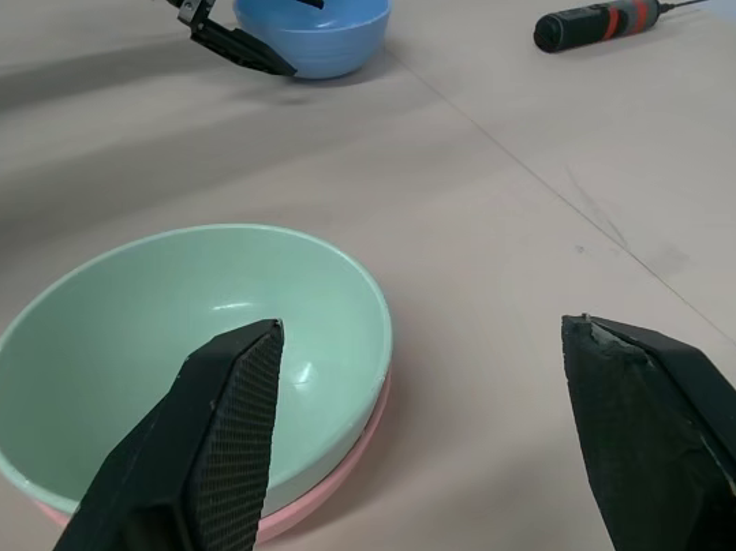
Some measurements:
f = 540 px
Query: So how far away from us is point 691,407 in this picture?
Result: 6.5 cm
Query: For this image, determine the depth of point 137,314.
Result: 23.2 cm
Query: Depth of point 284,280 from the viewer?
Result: 24.1 cm
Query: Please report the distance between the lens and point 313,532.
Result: 20.5 cm
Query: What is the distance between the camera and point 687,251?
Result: 32.2 cm
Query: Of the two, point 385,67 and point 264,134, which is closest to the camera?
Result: point 264,134
